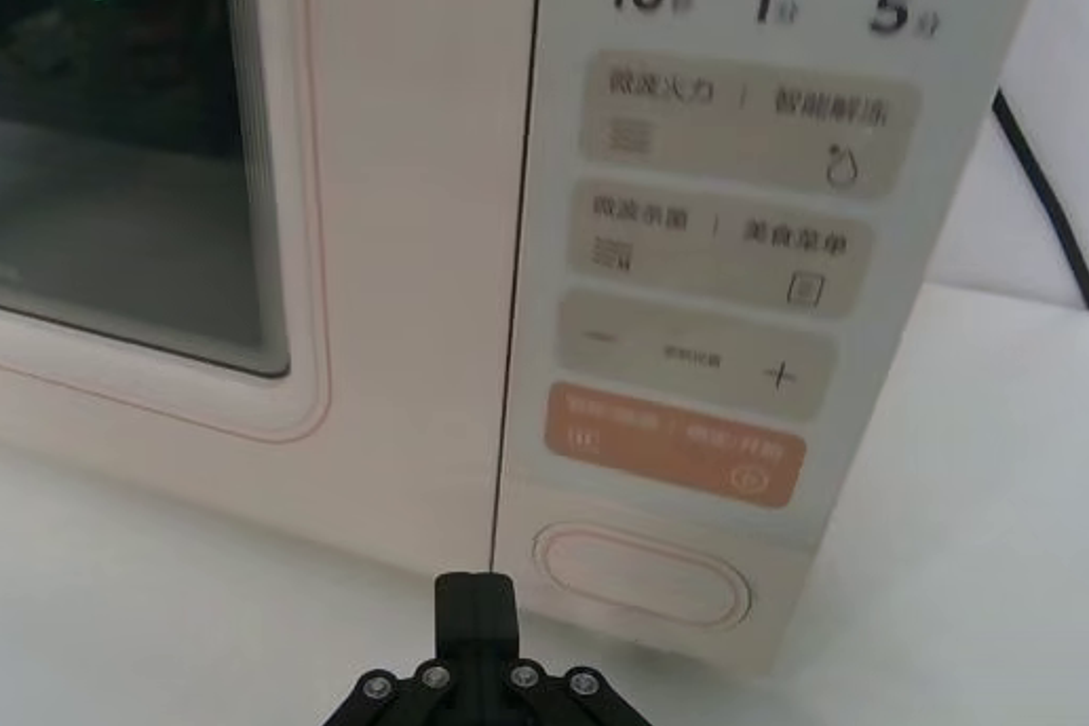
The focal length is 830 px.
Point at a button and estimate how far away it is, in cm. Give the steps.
Location: (644, 579)
Opposite edges: (537, 545), (748, 605)
Span in pixels = √((748 - 537)² + (605 - 545)²) = 219 px
Physical span ≈ 5.7 cm
Distance from the camera = focal length × physical span / span in pixels = 830 × 5.7 / 219 = 21.6 cm
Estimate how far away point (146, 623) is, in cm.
26.0
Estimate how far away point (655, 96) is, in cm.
15.8
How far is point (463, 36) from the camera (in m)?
0.166
